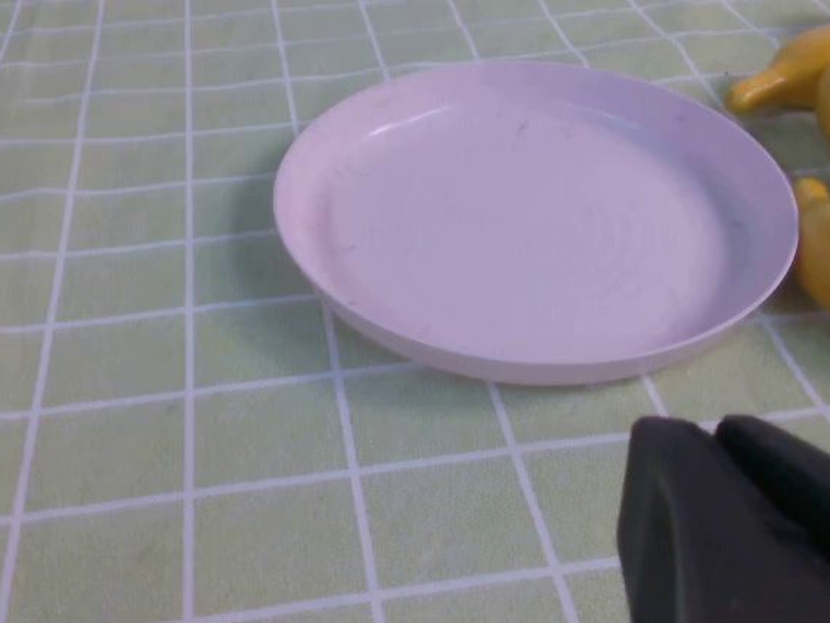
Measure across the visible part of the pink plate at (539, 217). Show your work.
True size ≈ 17.7 cm
Edge pixels: (274, 197), (794, 249)
Size in pixels = sqrt((794 - 274)^2 + (249 - 197)^2) = 523 px
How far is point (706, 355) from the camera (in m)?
0.284
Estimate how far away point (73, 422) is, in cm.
27.5
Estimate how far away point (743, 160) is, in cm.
33.2
